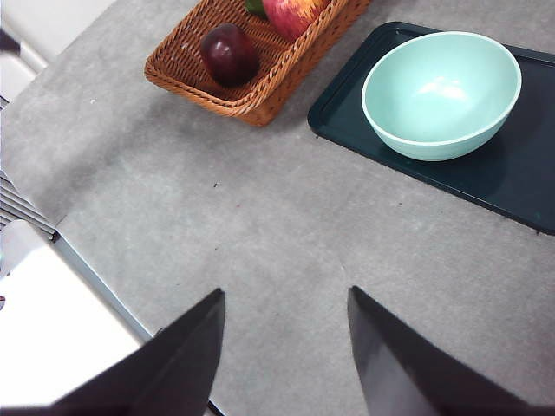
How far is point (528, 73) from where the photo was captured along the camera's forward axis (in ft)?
1.184

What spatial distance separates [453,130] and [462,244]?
0.111 m

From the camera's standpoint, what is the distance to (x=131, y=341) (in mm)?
370

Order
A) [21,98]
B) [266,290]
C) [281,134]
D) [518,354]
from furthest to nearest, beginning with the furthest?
1. [21,98]
2. [281,134]
3. [266,290]
4. [518,354]

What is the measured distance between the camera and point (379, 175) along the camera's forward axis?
0.367 metres

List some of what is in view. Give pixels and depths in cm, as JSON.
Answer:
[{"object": "plum", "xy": [229, 54], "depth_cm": 44.1}, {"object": "basket", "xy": [259, 100], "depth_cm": 37.9}, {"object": "worktop", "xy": [286, 225], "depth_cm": 37.2}, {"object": "bowl", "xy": [440, 94], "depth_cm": 37.1}]

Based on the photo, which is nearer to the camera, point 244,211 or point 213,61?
point 244,211

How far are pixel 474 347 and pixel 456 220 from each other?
9.9cm

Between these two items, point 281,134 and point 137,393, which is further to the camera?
point 281,134

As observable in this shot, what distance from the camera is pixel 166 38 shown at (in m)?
0.489

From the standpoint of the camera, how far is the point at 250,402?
1.005ft

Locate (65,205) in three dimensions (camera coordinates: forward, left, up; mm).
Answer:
(497, 277, 1)

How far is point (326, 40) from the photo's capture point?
445 mm

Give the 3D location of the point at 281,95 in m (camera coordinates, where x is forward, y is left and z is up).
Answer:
(0.432, 0.003, 0.123)

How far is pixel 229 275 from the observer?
1.206ft

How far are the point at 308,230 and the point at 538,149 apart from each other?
7.99 inches

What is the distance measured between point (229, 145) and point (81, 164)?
8.77 inches

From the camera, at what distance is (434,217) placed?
32.8 cm
